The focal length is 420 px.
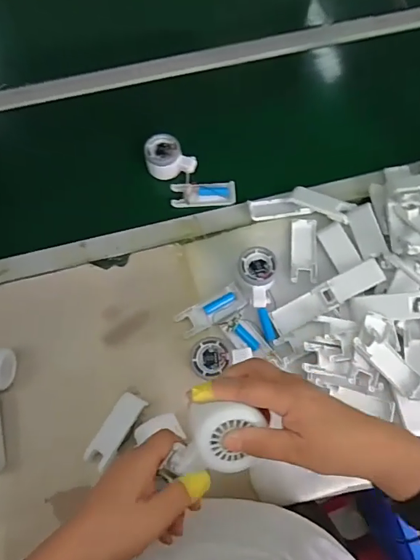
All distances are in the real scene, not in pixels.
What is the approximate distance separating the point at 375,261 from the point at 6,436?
57.4cm

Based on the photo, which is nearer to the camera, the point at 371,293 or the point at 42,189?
the point at 371,293

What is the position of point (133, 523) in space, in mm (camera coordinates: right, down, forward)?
(-53, 170, 296)

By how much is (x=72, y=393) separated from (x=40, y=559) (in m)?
0.319

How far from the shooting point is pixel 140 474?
31.7cm

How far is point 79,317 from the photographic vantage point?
2.080ft

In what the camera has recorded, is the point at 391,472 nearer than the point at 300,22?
Yes

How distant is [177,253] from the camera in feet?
2.161

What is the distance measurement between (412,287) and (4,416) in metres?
0.602

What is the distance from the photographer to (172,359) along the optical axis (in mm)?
606

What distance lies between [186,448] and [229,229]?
39.9 cm

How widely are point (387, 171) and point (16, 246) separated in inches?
41.21

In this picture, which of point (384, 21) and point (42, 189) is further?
point (42, 189)

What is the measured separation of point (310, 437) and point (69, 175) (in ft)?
4.008

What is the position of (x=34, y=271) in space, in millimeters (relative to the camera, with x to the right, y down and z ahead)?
(-278, -14, 669)

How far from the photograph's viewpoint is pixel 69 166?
1.307 m

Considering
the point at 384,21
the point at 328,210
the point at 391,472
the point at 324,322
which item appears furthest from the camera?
the point at 384,21

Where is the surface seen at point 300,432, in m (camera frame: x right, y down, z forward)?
(0.066, 0.111, 0.309)

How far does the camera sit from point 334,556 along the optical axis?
430 mm

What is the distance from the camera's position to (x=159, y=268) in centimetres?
65.5

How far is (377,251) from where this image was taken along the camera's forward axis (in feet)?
2.046

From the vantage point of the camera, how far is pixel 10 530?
0.538m

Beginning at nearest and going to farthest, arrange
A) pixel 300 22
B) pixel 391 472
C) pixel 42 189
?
pixel 391 472 → pixel 300 22 → pixel 42 189
